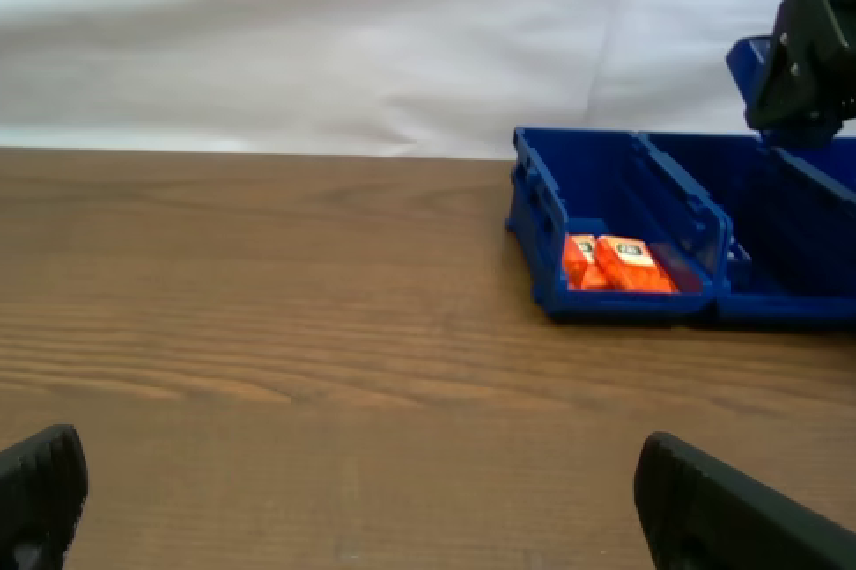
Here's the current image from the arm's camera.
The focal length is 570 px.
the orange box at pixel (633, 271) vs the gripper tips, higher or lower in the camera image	Higher
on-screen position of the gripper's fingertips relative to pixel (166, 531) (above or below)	Above
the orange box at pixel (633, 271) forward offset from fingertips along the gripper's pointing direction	10.7in
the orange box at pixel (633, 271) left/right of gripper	Right
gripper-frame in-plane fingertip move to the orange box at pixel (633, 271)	6.7in right, then 4.1in down
